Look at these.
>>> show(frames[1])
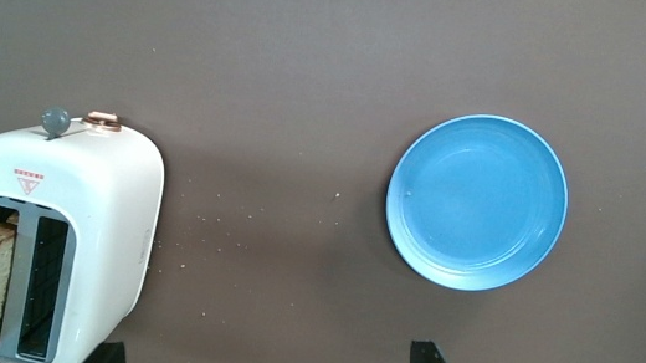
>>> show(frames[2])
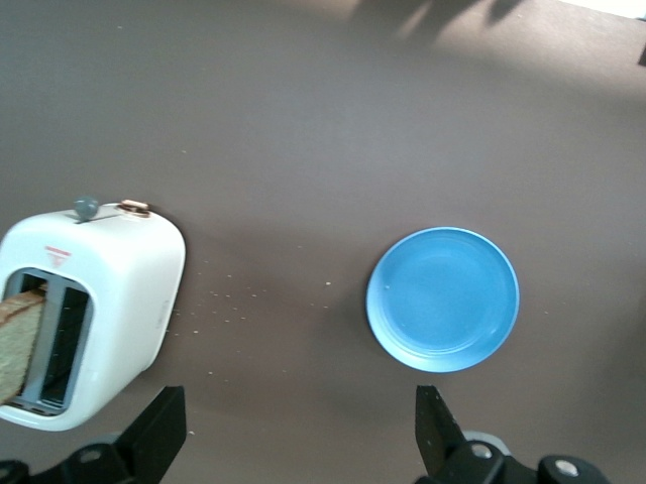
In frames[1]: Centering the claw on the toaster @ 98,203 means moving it 0.15 m left and 0.02 m up.
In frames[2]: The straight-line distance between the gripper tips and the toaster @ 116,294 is 0.29 m.
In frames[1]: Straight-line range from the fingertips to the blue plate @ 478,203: 0.44 m.
